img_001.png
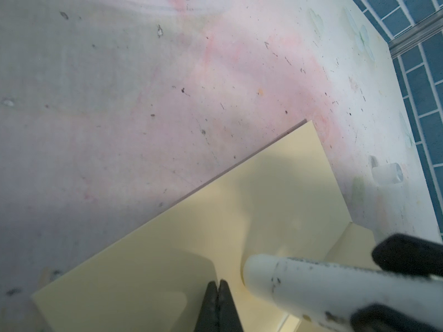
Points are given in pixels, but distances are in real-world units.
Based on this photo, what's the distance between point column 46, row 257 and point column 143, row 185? That's roughly 4.3 centimetres.
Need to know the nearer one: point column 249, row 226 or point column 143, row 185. That would be point column 143, row 185.
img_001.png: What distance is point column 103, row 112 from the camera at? Looks like 9.0 centimetres.
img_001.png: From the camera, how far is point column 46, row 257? It's 6.5 centimetres away.
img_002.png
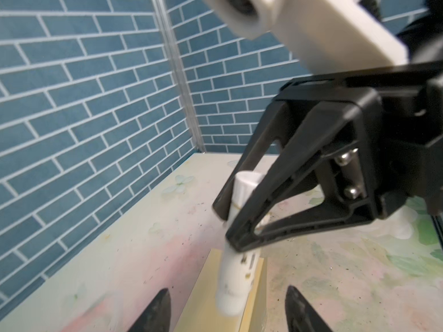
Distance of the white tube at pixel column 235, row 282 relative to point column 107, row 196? My estimate is 56.3 centimetres.
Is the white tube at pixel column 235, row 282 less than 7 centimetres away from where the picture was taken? No
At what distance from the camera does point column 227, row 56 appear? Point column 227, row 56 sits about 65.9 centimetres away.
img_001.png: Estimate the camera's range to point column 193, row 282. 9.1 centimetres, roughly.
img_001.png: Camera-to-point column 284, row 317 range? About 11.8 centimetres from the camera.
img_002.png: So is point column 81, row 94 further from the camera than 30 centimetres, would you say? Yes
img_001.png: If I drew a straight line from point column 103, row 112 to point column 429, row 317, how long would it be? It's about 13.6 centimetres.
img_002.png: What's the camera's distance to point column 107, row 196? Roughly 56.4 centimetres from the viewpoint.
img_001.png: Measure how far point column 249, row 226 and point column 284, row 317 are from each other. The distance is about 6.2 centimetres.
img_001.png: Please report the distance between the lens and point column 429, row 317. I'd say 4.9 centimetres.
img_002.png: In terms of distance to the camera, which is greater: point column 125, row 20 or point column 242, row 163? Point column 125, row 20 lies farther out.
